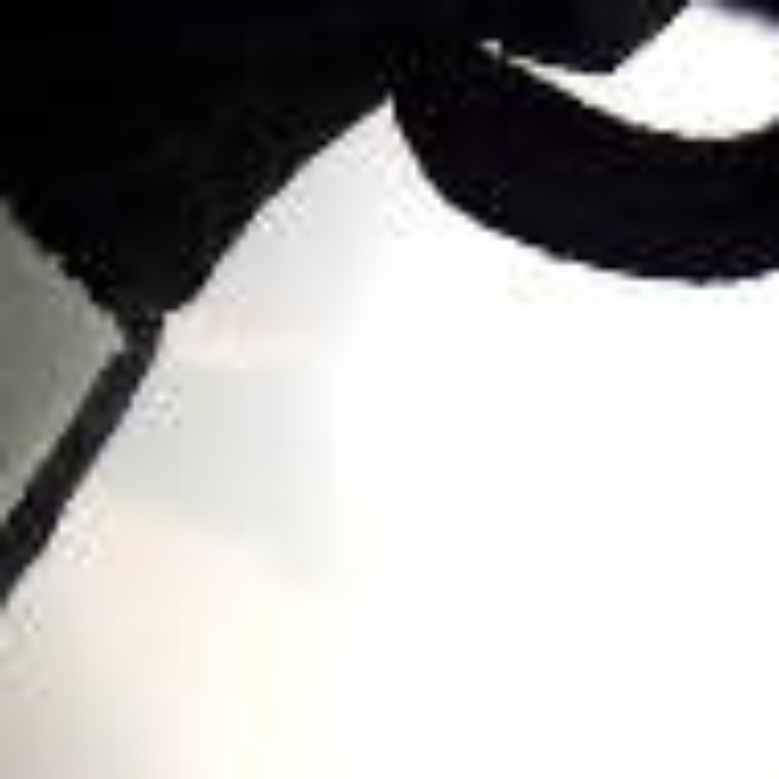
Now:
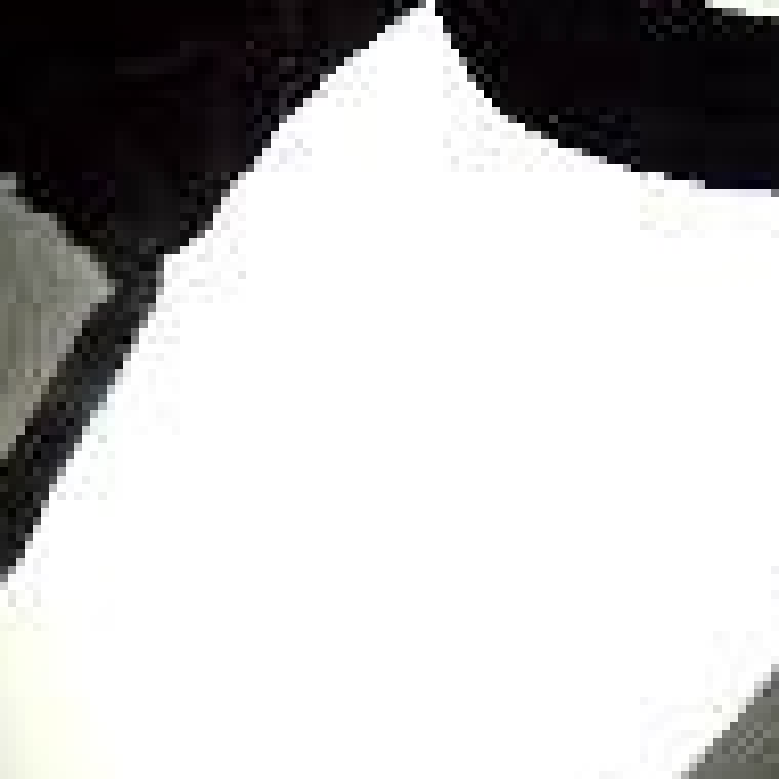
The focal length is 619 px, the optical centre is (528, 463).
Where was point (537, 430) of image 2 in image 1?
[768, 760]
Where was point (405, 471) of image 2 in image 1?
out of view
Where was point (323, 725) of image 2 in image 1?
out of view
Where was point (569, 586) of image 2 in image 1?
out of view
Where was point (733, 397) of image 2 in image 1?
out of view
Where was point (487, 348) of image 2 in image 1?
[760, 720]
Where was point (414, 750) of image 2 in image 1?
out of view
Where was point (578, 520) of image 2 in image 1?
out of view
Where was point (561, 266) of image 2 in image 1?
out of view
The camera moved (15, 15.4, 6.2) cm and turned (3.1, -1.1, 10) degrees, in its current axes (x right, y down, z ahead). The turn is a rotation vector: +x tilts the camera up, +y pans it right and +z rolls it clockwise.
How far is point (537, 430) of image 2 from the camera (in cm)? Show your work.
In image 1: (768, 760)
Lens distortion: too large to triangulate
Depth by eye: about 21.1 cm
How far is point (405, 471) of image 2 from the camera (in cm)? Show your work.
In image 1: out of view, so can't triangulate
Depth by eye: about 19.5 cm
